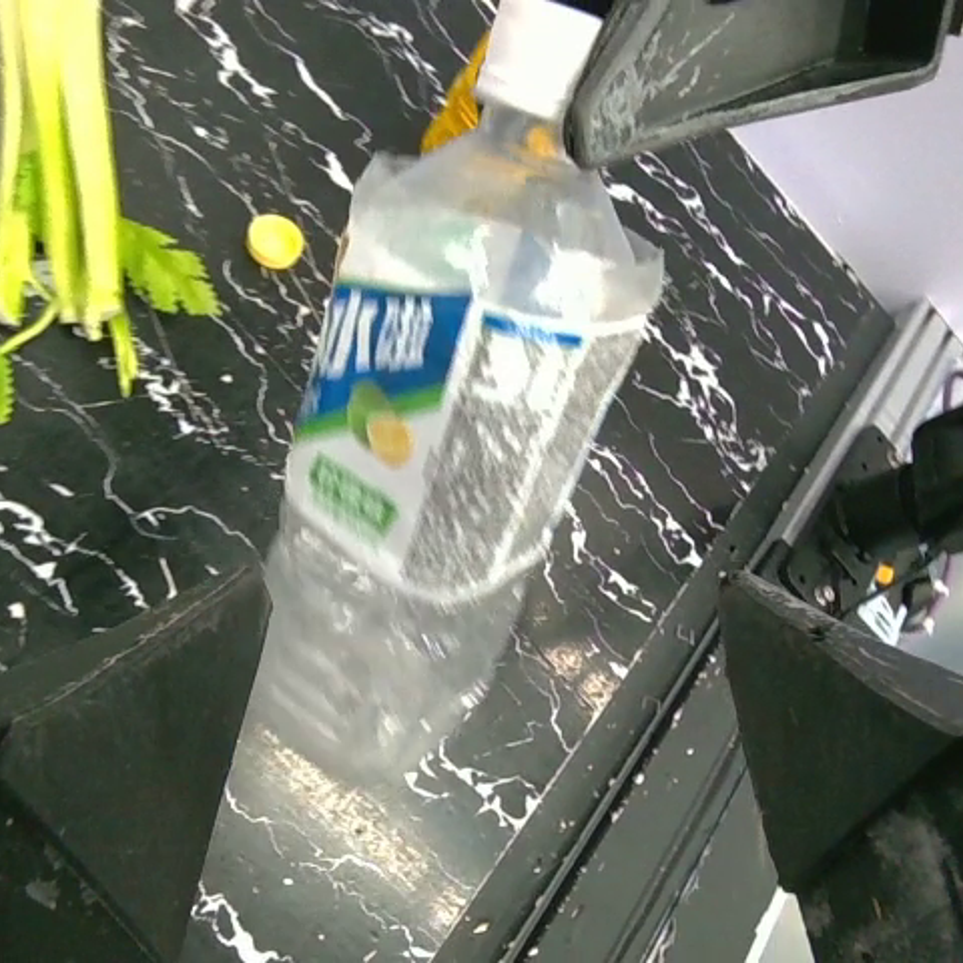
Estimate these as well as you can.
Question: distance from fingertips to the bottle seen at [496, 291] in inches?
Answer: 2.2 in

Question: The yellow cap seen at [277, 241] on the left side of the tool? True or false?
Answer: true

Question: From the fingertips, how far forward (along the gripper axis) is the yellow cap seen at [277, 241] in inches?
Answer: 12.8 in

